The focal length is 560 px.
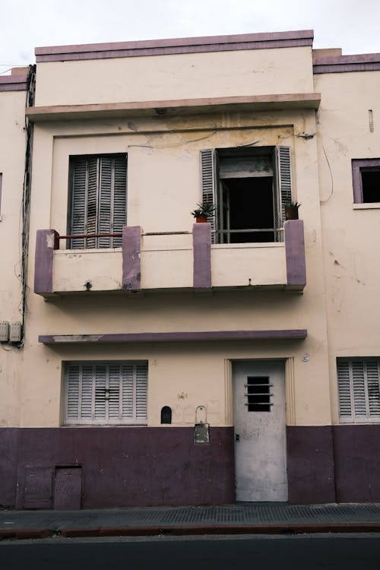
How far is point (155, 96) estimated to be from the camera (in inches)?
453

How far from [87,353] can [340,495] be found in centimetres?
531

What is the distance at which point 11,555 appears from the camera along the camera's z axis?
7.89 metres

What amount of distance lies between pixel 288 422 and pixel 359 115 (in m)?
6.08

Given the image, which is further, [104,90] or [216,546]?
[104,90]

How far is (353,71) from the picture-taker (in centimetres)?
1127

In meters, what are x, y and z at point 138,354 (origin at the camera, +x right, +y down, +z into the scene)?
(-0.98, 1.33, 10.77)

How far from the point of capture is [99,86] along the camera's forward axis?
38.2 ft

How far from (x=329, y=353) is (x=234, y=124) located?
15.9 feet

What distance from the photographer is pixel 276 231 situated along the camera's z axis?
10922 millimetres

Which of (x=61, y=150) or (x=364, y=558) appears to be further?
(x=61, y=150)

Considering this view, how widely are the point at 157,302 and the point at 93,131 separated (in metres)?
3.75

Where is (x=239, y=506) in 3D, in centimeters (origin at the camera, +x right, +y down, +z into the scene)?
(87, 394, 1005)

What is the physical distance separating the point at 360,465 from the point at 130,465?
13.7 ft

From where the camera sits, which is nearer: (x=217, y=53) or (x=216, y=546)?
(x=216, y=546)

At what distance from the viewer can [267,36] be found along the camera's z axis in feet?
37.3

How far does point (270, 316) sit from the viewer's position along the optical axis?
1055 cm

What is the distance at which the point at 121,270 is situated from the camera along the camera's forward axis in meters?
10.4

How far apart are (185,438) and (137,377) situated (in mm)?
1511

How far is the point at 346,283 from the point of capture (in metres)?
10.6

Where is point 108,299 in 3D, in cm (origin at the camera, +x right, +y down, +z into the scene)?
(-157, 28, 1085)
